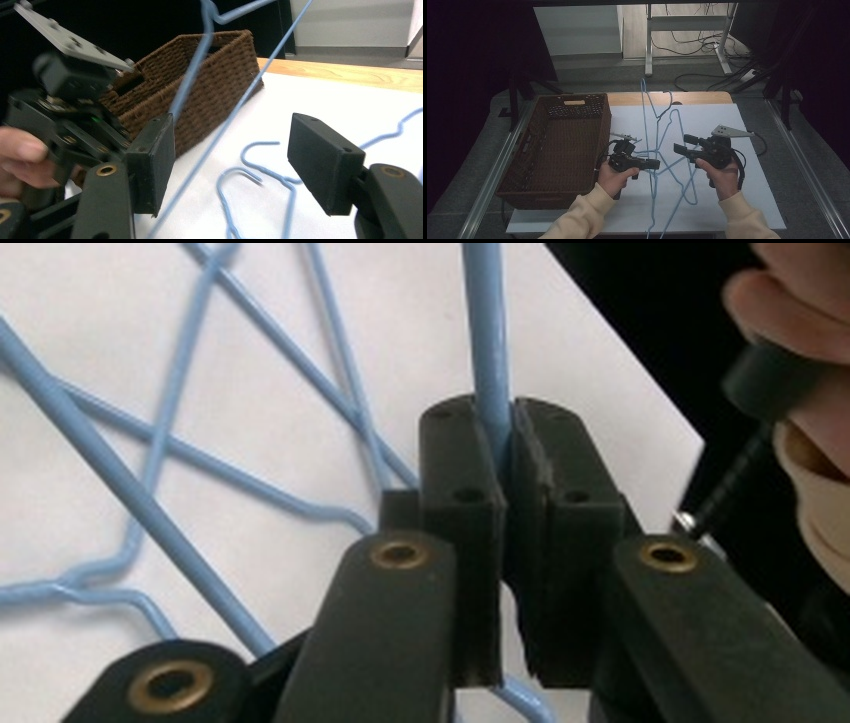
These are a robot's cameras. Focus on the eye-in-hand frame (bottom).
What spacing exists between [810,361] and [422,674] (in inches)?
7.19

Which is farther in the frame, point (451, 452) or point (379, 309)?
point (379, 309)

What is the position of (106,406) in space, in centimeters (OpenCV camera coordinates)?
(-10.0, -2.4, 21.8)

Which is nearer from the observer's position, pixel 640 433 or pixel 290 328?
pixel 290 328

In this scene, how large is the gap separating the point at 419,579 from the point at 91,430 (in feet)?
0.55

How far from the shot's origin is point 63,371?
21.7 centimetres

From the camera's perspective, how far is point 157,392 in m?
0.23

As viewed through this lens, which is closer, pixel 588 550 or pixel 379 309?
pixel 588 550

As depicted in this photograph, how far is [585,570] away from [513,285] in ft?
1.12

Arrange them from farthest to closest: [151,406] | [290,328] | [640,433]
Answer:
[640,433] > [290,328] > [151,406]

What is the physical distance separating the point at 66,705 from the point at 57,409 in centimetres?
8.6

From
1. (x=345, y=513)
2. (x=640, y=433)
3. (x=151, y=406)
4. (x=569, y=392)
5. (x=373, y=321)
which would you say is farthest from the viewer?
(x=640, y=433)

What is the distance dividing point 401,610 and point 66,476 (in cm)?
16.9

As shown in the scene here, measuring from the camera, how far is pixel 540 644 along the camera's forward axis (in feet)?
0.29

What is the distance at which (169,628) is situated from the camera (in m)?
0.20

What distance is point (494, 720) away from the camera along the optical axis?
258 millimetres

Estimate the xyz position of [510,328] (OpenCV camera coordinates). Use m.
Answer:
(0.048, -0.086, 0.379)

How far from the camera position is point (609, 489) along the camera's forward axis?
0.09 meters

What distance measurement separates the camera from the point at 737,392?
0.21m

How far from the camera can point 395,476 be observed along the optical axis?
0.28 m

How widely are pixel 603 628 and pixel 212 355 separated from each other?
0.679 ft

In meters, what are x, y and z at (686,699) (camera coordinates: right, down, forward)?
(0.024, 0.020, 0.059)

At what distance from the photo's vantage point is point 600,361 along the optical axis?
42.4cm
